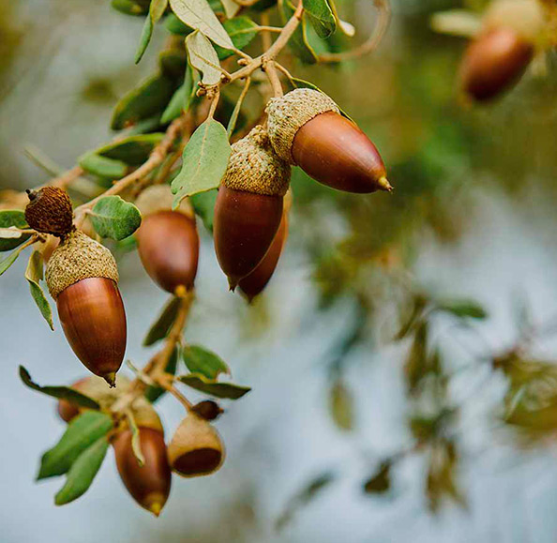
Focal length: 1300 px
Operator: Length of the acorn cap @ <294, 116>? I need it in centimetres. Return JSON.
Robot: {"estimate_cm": 1.5}
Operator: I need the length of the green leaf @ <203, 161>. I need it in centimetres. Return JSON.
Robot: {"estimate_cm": 2.0}
